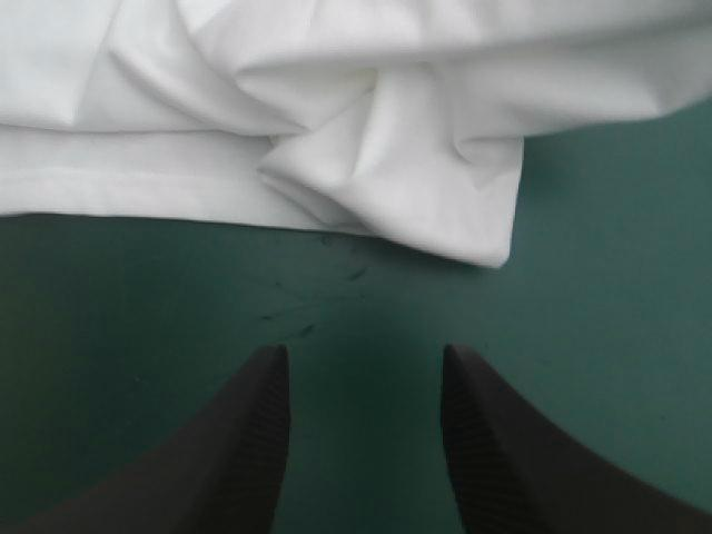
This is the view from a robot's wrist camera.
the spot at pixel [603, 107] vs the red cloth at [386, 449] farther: not in view
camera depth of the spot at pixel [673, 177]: 10 inches
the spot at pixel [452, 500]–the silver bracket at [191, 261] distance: silver bracket not found
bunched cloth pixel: [389, 167]
